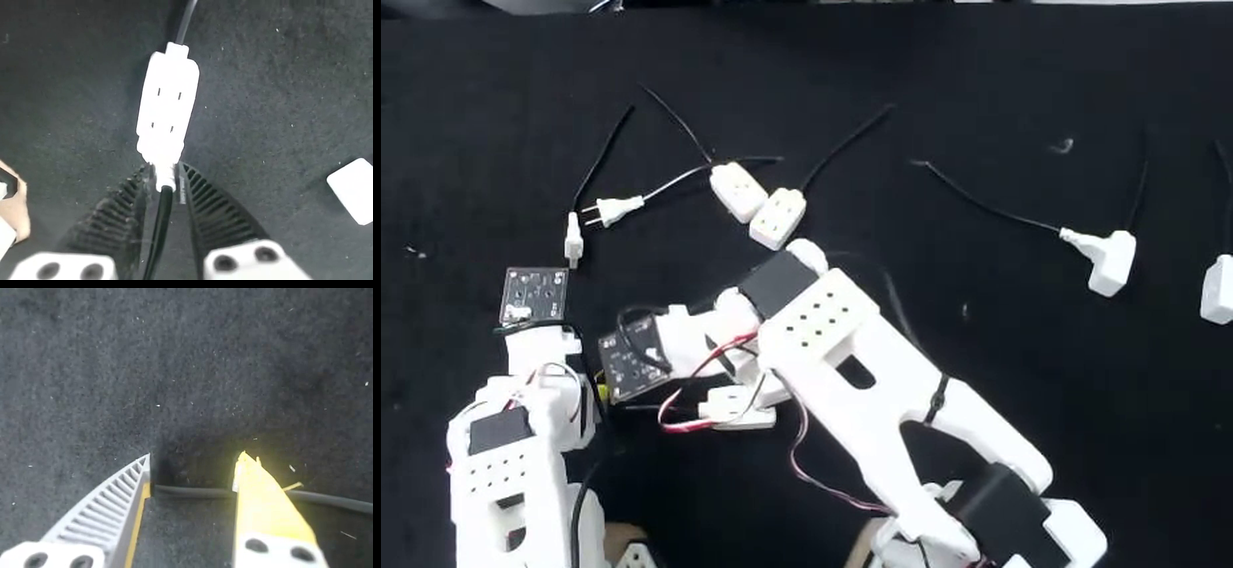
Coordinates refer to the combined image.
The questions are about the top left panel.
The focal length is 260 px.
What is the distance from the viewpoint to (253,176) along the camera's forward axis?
20.2 centimetres

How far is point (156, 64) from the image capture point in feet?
0.457

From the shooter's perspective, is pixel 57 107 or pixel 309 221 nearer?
pixel 57 107

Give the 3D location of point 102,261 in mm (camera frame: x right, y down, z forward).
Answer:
(-23, 35, 74)

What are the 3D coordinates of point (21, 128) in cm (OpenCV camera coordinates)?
(-10.6, -0.6, 17.5)

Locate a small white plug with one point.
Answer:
(166, 177)

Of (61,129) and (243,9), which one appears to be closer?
(243,9)

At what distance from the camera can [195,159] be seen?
0.193 metres

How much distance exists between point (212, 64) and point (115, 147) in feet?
0.282

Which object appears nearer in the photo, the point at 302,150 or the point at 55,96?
the point at 55,96

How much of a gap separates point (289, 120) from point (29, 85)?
17.0 centimetres

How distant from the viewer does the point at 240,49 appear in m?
0.160

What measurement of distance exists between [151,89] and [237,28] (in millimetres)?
62

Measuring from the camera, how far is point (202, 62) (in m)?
0.162

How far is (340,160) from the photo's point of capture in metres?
0.200

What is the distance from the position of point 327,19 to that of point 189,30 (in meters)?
0.081

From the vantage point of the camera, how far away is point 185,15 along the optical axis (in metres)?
0.149

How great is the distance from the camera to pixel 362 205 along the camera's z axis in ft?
0.634

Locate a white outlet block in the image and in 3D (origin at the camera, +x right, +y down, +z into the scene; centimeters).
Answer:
(167, 111), at (-0.8, -1.4, 14.4)
